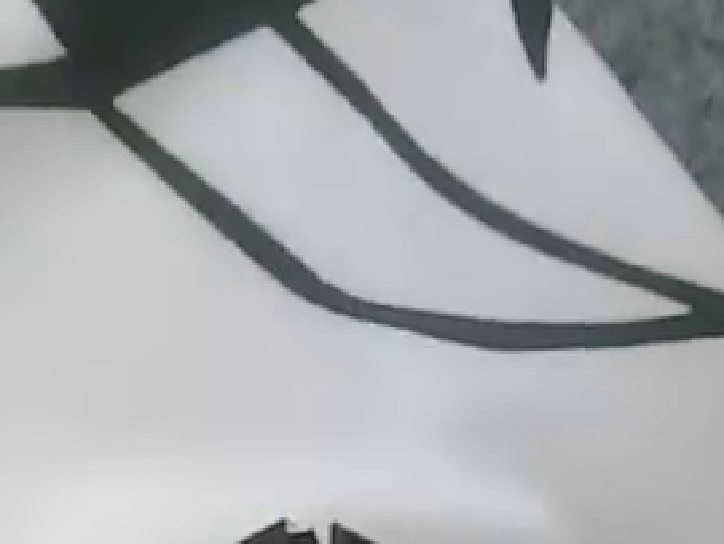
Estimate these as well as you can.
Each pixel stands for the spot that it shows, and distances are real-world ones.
Input: Please compute the straight-line distance between the point at (502, 424) and the point at (22, 28).
Output: Roughly 67 mm.
Input: The point at (502, 424) — depth?
Output: Roughly 136 mm.
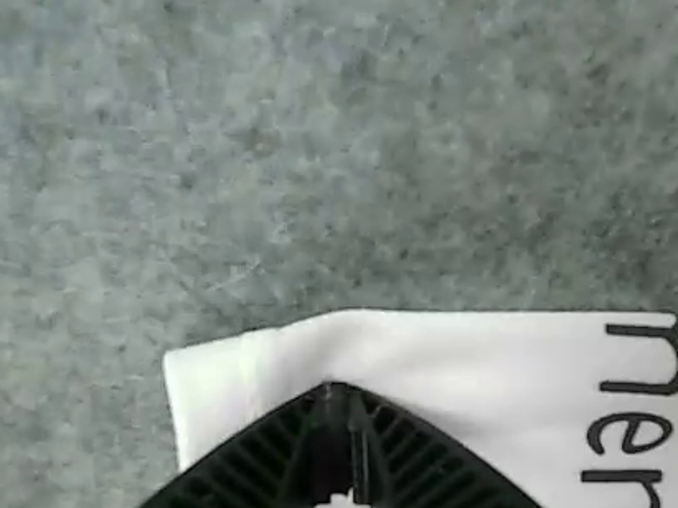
Input: Please compute the straight-line distance between the point at (439, 114) and the point at (400, 329).
Output: Roughly 34 mm.
Input: The point at (249, 348) — depth?
Output: Roughly 119 mm.
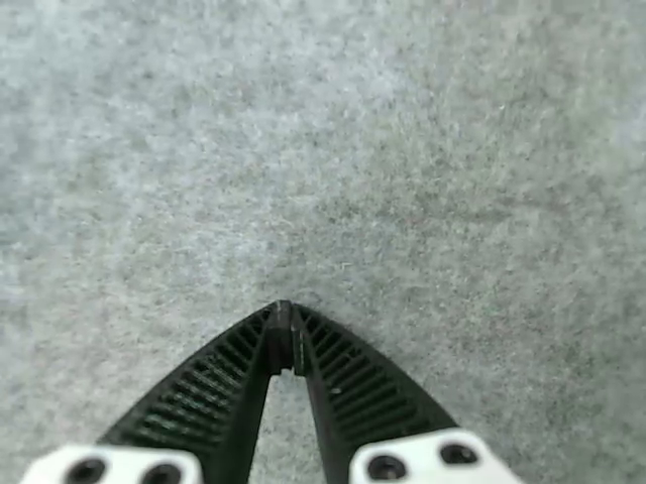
Input: Please compute the straight-line distance between the point at (100, 296) and the point at (529, 236).
Output: Roughly 120 mm.
Input: The point at (396, 299) — depth?
Output: Roughly 128 mm.
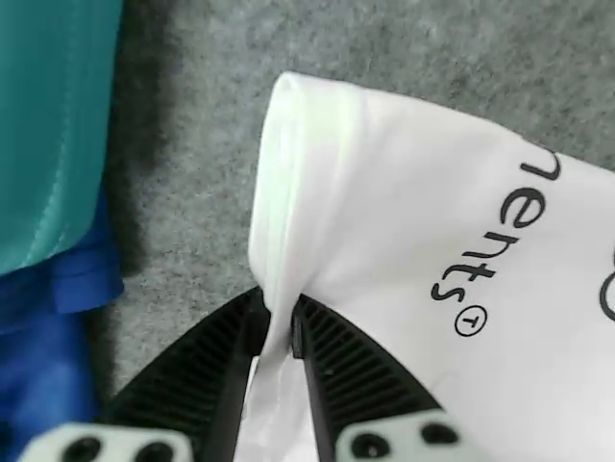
Input: Please compute the straight-line distance between the point at (247, 215) and the point at (129, 201).
Output: Roughly 36 mm.
Input: The point at (131, 103) — depth?
Output: Roughly 121 mm.
